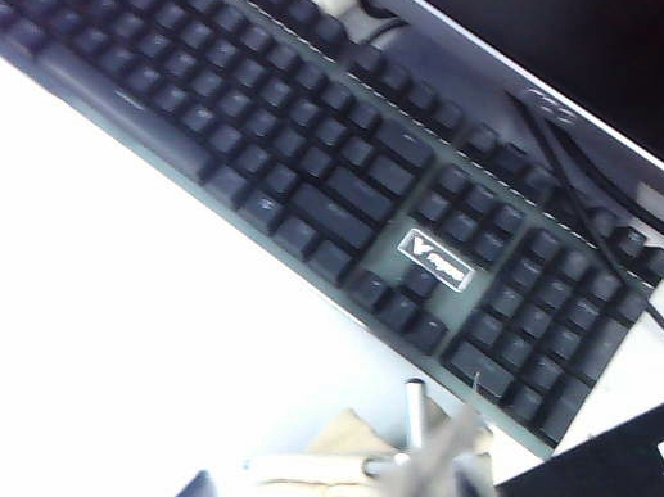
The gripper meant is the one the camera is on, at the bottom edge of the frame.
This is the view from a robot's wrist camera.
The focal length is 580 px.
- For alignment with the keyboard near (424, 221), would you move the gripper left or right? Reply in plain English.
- From what I can see, right.
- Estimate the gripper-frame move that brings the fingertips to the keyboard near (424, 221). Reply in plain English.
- It's 2.5 cm to the right, 7.8 cm down and 22.8 cm forward in the gripper's frame.
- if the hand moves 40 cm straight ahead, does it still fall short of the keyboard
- no
